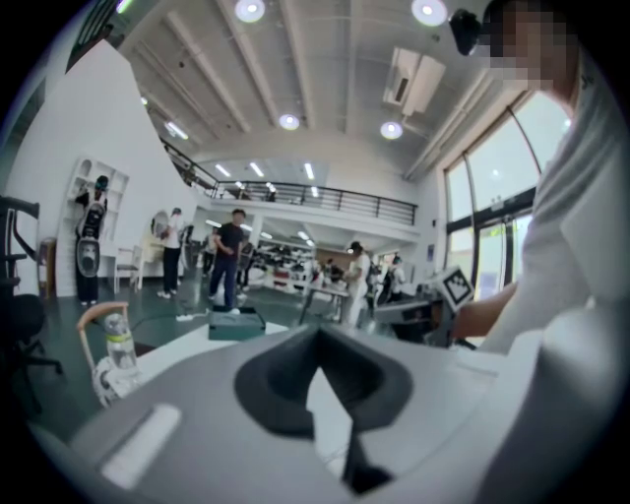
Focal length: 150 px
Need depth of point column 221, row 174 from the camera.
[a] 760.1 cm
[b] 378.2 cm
a

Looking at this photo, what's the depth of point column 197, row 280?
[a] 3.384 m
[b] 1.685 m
a

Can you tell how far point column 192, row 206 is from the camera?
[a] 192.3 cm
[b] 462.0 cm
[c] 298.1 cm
c

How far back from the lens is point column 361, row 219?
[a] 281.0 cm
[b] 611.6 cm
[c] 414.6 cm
c

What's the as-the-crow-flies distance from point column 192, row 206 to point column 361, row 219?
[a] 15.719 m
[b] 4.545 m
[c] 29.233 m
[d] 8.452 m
b

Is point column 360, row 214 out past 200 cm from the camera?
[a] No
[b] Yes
b

